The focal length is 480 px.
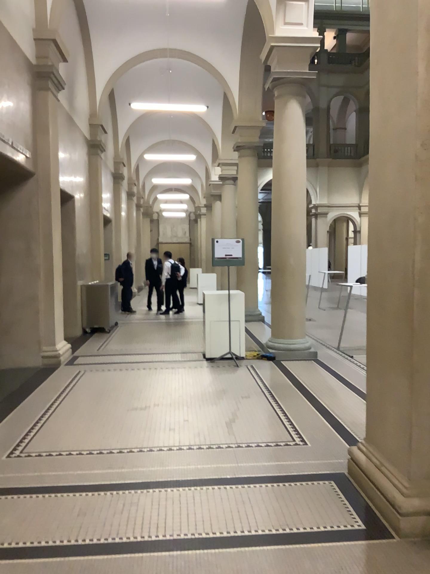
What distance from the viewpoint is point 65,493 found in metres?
3.14

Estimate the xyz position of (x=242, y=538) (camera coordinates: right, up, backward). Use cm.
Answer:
(15, -141, -262)

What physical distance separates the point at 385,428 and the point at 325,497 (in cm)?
63

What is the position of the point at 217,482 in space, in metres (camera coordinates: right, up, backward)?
(0.02, -1.38, -3.28)

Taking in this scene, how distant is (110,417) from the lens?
176 inches

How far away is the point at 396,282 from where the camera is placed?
285 centimetres

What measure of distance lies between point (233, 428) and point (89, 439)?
1228mm

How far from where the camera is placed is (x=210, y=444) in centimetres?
392

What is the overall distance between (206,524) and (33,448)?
1781 millimetres

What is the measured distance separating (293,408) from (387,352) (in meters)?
1.97

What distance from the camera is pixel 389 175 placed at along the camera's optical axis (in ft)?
9.23

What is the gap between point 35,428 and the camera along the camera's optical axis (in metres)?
4.22

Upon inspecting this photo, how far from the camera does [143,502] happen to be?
9.88 feet

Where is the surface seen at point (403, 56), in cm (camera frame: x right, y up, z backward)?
(105, 125, -265)

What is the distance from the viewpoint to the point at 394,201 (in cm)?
281

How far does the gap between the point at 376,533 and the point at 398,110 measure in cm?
238

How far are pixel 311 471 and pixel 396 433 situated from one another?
0.89m

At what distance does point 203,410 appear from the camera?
4.62m
